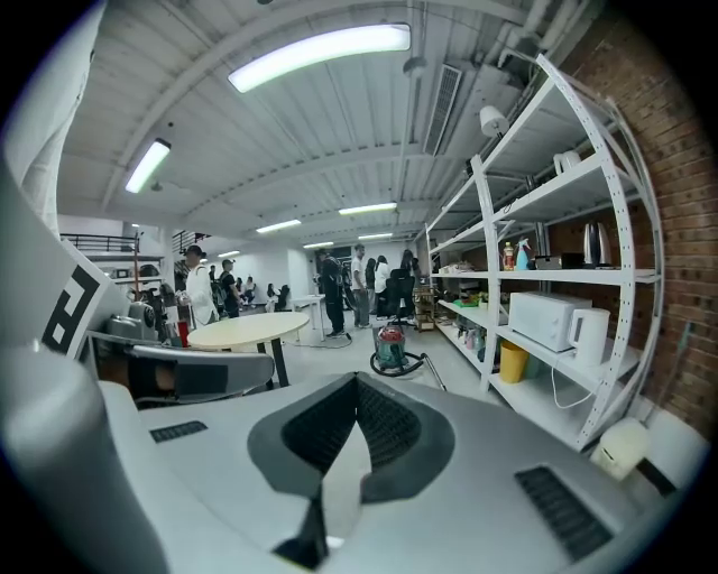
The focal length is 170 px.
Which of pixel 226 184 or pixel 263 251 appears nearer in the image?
pixel 226 184

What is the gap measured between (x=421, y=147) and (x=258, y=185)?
2.569 m

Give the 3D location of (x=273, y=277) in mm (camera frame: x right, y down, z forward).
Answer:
(-2857, -477, 5354)

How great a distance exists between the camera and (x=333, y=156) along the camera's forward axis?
6.738ft

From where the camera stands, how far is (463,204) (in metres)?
1.754

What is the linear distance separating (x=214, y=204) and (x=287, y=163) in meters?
1.771

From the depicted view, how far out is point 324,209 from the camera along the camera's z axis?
400.9 cm

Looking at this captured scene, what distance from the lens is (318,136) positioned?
5.473 ft

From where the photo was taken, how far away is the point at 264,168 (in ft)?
6.912

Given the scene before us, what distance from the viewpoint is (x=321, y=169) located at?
2123 millimetres

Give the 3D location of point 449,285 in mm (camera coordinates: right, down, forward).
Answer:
(2068, -142, 3560)

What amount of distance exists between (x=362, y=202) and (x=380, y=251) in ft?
7.458

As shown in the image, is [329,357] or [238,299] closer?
[329,357]

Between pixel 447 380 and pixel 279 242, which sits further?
pixel 279 242

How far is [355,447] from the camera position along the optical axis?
84.9 cm

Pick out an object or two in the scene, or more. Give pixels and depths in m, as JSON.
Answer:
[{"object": "vacuum cleaner", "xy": [392, 349], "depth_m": 1.744}]

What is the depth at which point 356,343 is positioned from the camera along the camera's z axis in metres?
2.664

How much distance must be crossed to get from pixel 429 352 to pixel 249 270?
5990 mm
